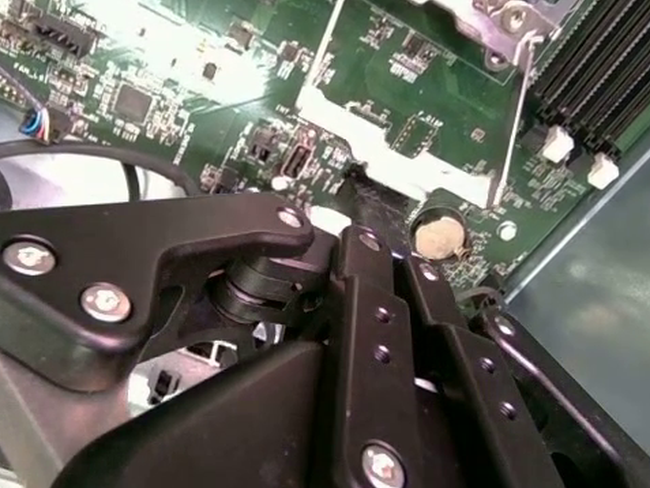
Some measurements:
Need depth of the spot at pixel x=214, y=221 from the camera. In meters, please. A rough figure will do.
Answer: 0.10 meters.
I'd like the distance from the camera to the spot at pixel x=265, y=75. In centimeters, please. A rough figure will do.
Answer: 18 centimeters.
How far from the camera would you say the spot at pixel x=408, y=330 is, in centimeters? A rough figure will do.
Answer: 9 centimeters.
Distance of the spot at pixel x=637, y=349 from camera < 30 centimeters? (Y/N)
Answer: Y.
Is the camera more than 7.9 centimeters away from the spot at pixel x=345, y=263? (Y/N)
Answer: Y.
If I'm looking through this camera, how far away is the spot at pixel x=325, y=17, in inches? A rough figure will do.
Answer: 7 inches.
